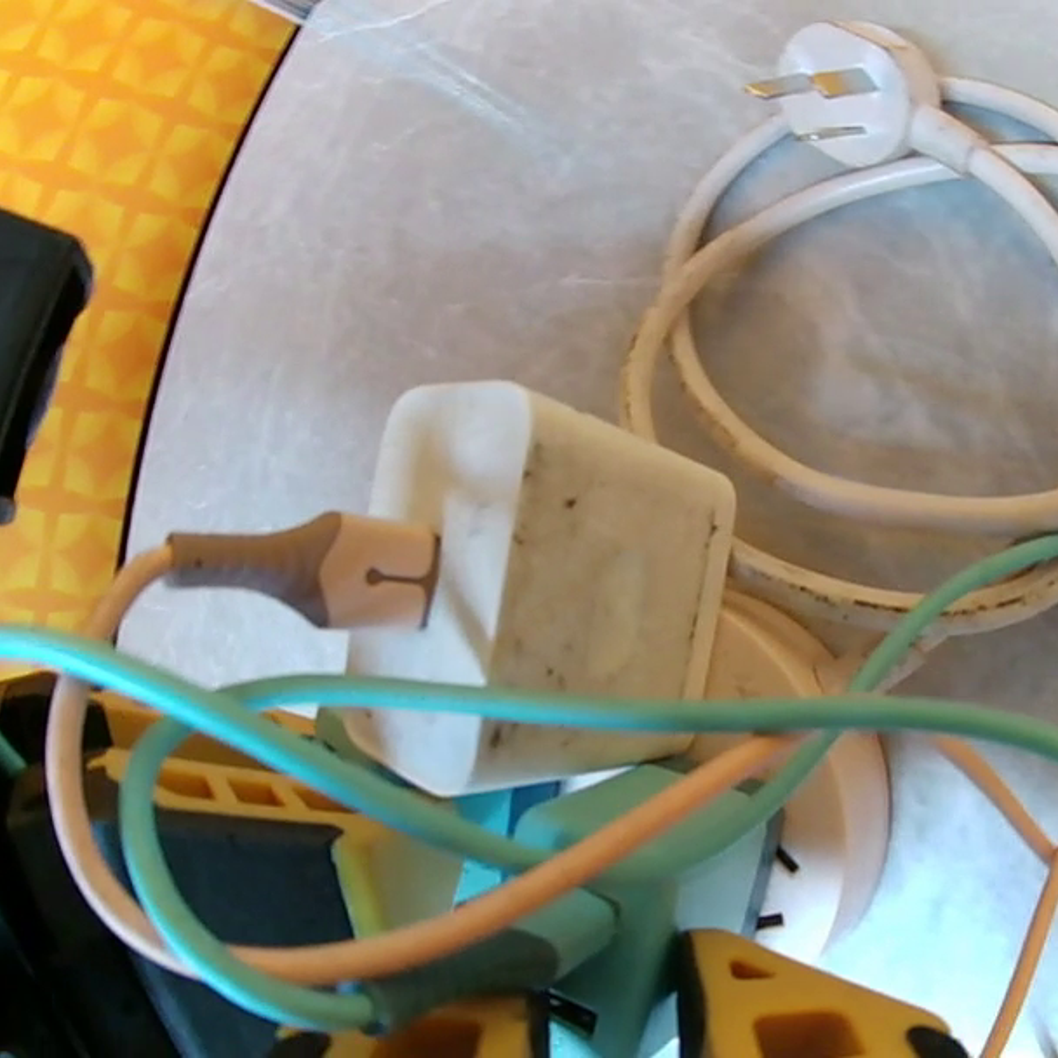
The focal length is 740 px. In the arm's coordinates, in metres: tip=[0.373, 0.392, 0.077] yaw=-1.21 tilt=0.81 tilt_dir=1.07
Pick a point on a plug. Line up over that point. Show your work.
Plug: pixel (850, 86)
Where the gripper would land: (632, 933)
Error right in the picture ~ 0.029 m
Error up in the picture ~ 0.160 m
Picture right, in the arm's axes = (cos(yaw), sin(yaw)) = (cos(-1.21), sin(-1.21)) = (0.353, -0.936)
Picture up, in the arm's axes = (-sin(yaw), cos(yaw)) = (0.936, 0.353)
Move = error right * picture right + error up * picture up = 0.029 * (0.353, -0.936) + 0.160 * (0.936, 0.353) = (0.160, 0.029) m
Target = tip + move = (0.373, 0.392) + (0.160, 0.029) = (0.533, 0.421) m
Length of the move = sqrt(0.160**2 + 0.029**2) = 0.163 m
Lined up already (within 0.02 m)? 0.163 >= 0.02, so no
